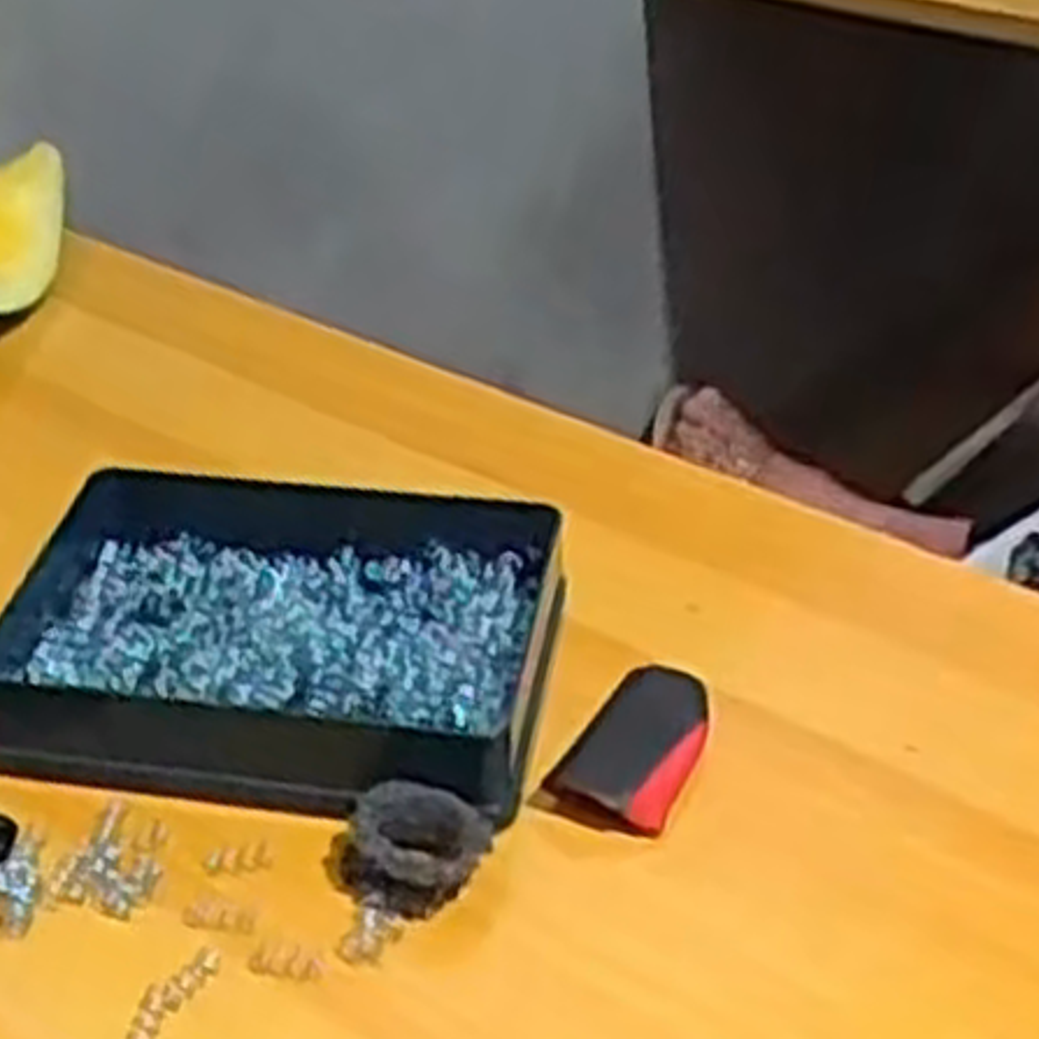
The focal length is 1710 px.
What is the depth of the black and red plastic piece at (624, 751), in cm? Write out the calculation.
Opposite edges: (673, 669), (592, 825)
Actual span ≈ 4.5 cm
Span in pixels = √((673 - 592)² + (825 - 669)²) = 176 px
Distance from the camera = focal length × actual span / span in pixels = 1710 × 4.5 / 176 = 43.7 cm
